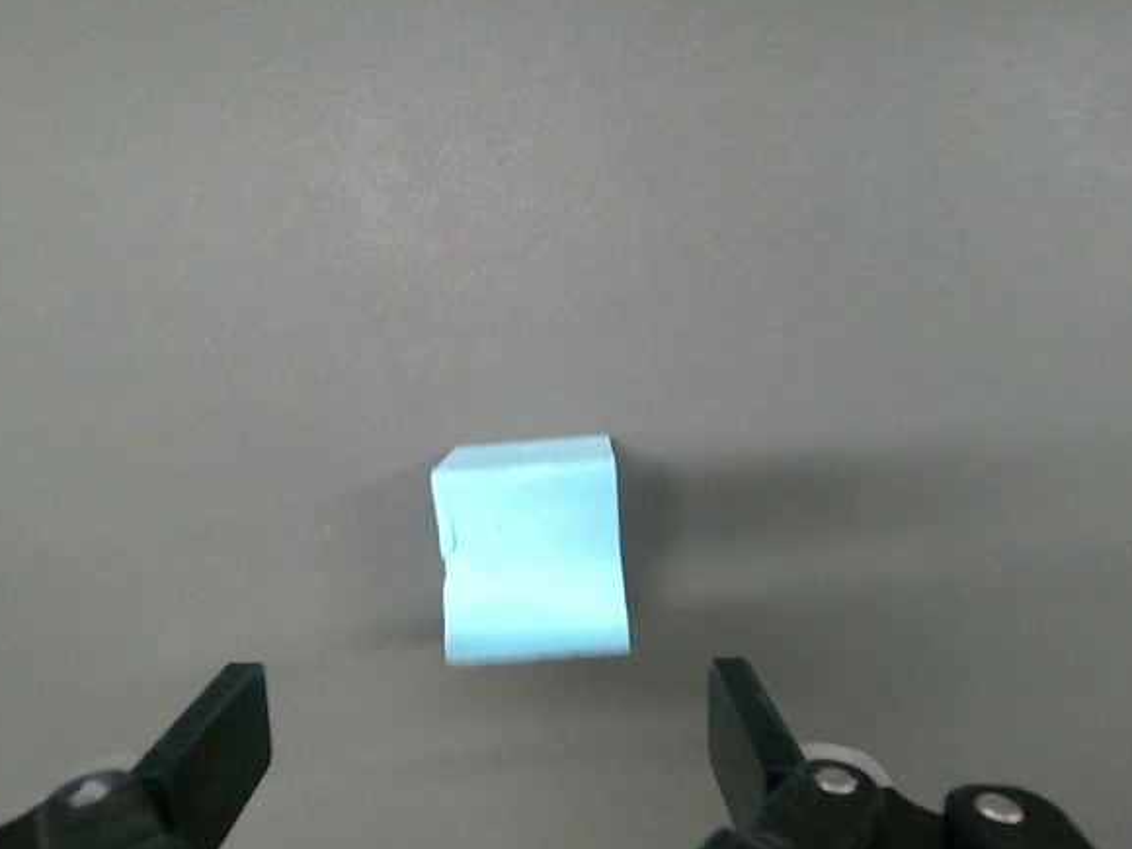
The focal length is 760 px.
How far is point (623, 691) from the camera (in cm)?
29.5
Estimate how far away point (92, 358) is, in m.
0.29
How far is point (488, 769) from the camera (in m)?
0.30
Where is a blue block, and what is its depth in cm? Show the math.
Pixel: (529, 574)
Edge pixels: (442, 558), (621, 544)
Apparent size = sqrt((621 - 442)^2 + (558 - 544)^2) = 180 px
Real size: about 5.4 cm
Depth = focal length * real size / apparent size = 760 * 5.4 / 180 = 22.8 cm
